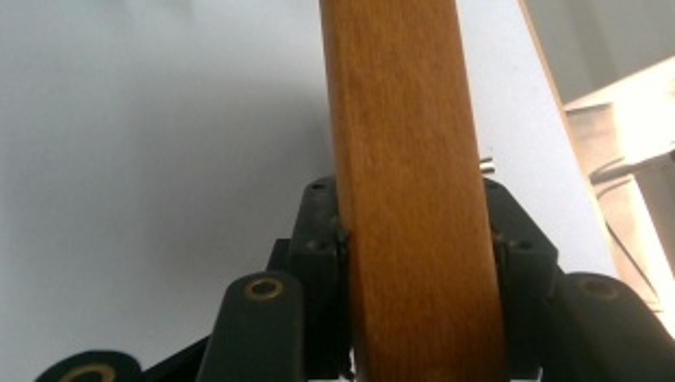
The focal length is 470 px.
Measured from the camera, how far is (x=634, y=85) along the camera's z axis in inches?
64.02

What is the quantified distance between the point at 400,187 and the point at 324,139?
16.6cm

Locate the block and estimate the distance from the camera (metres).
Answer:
[406, 144], 0.080 metres

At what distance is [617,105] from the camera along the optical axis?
7.673 ft

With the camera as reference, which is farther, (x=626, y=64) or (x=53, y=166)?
(x=626, y=64)

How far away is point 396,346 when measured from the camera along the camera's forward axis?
7.4 centimetres

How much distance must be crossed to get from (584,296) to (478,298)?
0.052ft

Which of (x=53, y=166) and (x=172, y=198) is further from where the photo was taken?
(x=172, y=198)

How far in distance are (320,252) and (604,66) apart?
5.800 ft

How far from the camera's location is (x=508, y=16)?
0.407 metres

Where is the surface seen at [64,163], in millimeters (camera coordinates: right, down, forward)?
(-94, -9, 167)

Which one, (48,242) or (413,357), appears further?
(48,242)

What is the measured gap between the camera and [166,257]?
0.178 metres

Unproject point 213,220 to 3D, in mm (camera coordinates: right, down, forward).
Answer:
(-50, 12, 194)

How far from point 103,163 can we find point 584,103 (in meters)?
1.877

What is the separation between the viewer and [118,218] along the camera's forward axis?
0.566 ft

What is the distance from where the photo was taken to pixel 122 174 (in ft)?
0.582

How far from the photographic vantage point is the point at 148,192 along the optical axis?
181mm
